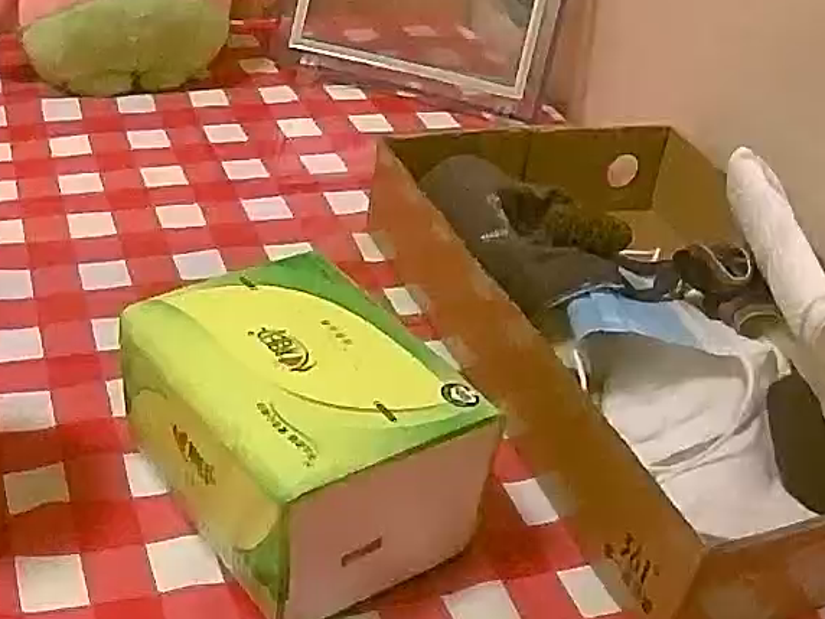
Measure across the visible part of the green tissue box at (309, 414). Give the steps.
Real size ≈ 14.6 cm
Edges: (219, 277), (417, 578)
Size in pixels = √((417 − 219)² + (578 − 277)²) = 360 px
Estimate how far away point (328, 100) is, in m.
0.79
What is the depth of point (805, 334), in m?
0.45
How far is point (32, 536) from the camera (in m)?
0.43
